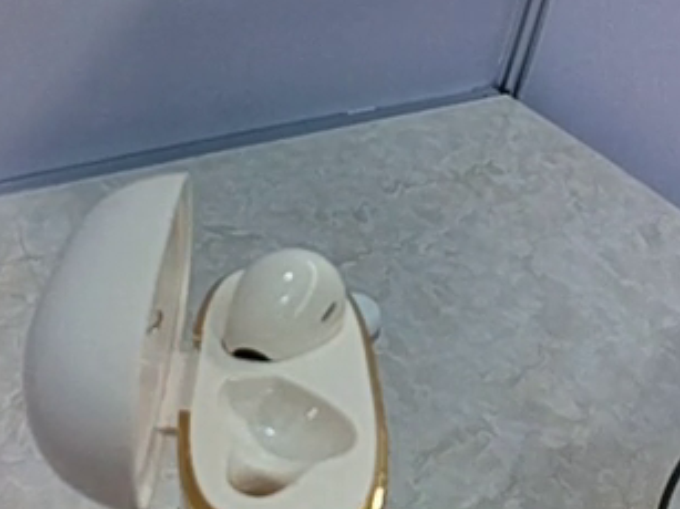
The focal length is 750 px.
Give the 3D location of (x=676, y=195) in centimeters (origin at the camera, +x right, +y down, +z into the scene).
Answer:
(43.3, -6.5, 90.4)

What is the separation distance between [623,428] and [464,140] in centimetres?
42.1

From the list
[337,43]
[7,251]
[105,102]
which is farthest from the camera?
[337,43]

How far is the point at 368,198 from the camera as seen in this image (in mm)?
719

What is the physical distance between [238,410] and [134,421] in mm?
14

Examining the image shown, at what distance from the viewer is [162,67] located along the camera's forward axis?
2.220 ft

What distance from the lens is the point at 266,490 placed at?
0.077m

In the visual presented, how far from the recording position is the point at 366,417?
85 mm

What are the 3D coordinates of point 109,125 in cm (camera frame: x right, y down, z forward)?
(-21.6, -12.0, 67.7)

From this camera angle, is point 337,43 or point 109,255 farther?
point 337,43

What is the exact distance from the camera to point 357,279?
619 millimetres

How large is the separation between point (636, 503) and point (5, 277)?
485mm

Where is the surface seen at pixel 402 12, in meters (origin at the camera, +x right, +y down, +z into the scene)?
(0.074, -0.277, 0.835)

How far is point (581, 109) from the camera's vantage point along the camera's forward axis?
3.237 ft

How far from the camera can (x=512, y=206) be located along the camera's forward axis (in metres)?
0.762

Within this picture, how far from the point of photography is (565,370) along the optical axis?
581 millimetres

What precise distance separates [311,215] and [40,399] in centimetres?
60.6

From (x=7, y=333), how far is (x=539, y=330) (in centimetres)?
41.5

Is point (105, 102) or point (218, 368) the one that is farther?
point (105, 102)

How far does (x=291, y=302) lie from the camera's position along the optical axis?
3.61 inches

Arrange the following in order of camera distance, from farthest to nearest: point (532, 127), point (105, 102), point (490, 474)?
1. point (532, 127)
2. point (105, 102)
3. point (490, 474)

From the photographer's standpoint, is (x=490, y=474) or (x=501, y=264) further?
(x=501, y=264)

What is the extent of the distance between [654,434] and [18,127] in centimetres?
58.5
